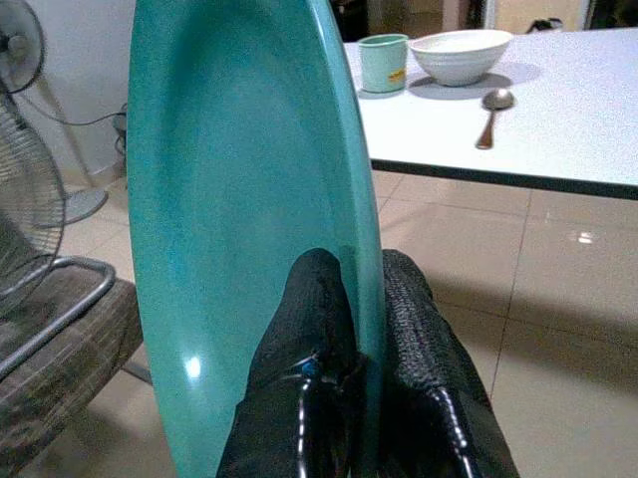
Measure the striped chair seat near (60, 349) to the spot at (521, 305), straight line.
=> 98.9 centimeters
Depth estimate for the striped chair seat near (60, 349), please.
=> 66.2 centimeters
Distance of the teal plate near (240, 199) from the lens?
=> 15.0 centimeters
What depth does the camera see the spot at (58, 338) at?
=> 67.0 centimeters
So how far away from us is the spot at (545, 324) in this picture?
=> 95.9 centimeters
Given the spot at (147, 231) and the spot at (521, 305), return the one farther from the camera.
=> the spot at (521, 305)
Is the spot at (309, 328) further away from the camera than the spot at (569, 176)?
=> no
Does the gap between the lens and the spot at (590, 333) exceed 60 centimeters?
=> yes
